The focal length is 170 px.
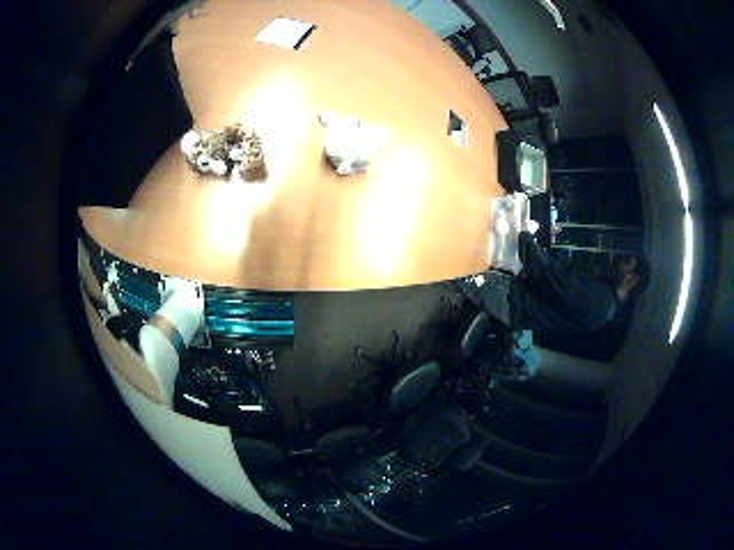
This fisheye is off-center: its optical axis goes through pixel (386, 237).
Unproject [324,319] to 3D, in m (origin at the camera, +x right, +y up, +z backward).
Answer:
(-0.470, -0.626, -1.147)

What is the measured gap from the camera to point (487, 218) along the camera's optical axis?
0.898 metres

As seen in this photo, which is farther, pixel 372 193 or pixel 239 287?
pixel 372 193

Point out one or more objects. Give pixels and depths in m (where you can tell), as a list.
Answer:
- white sheet (285, 33)
- orange-brown table (379, 216): 0.470 m
- brown-and-white mottled toy (223, 150)
- white toy (347, 145): 0.317 m

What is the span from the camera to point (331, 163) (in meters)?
0.377

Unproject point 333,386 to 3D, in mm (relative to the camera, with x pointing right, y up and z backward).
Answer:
(-497, -1387, -1197)

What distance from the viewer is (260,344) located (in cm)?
32.0

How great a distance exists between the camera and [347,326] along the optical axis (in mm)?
1259

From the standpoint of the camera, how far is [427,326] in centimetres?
185.2

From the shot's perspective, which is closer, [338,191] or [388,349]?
[338,191]

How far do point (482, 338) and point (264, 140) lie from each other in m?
2.430

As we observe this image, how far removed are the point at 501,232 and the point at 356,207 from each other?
0.851m

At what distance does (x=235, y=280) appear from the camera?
27.1cm

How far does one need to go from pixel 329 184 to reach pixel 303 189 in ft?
0.198

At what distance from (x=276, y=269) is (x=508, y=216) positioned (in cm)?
104.8

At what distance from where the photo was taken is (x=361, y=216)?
438 millimetres

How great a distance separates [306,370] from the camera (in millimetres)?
1061

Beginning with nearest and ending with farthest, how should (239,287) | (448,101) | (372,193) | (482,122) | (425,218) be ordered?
(239,287) < (372,193) < (425,218) < (448,101) < (482,122)
